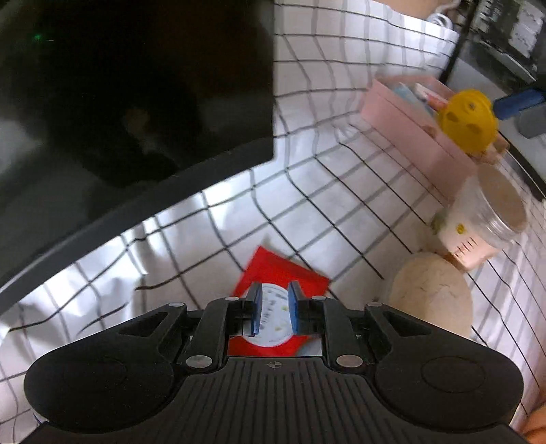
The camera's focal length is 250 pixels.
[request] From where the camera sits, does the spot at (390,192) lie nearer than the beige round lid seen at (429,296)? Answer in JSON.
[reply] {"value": false}
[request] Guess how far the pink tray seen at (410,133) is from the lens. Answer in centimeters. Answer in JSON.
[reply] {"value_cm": 27.4}
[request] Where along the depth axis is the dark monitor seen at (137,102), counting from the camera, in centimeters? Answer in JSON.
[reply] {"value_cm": 7.9}
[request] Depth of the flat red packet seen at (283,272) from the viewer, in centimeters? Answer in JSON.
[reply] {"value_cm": 20.2}
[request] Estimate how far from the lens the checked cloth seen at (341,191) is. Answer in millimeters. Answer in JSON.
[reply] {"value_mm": 256}
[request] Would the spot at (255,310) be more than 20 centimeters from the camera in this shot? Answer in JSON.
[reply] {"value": false}
